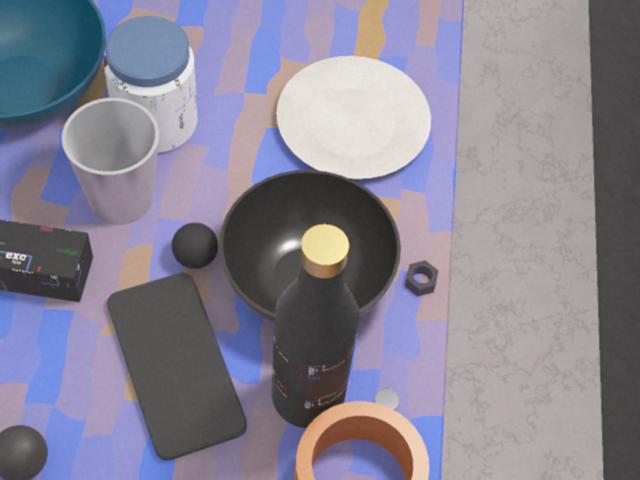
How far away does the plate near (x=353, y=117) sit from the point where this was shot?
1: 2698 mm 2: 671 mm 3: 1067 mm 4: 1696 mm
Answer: 3
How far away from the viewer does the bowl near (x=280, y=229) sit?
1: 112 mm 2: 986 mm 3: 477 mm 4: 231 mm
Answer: 2
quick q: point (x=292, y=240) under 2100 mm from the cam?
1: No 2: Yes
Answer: 2
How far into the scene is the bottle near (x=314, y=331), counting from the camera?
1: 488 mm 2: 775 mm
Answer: 2
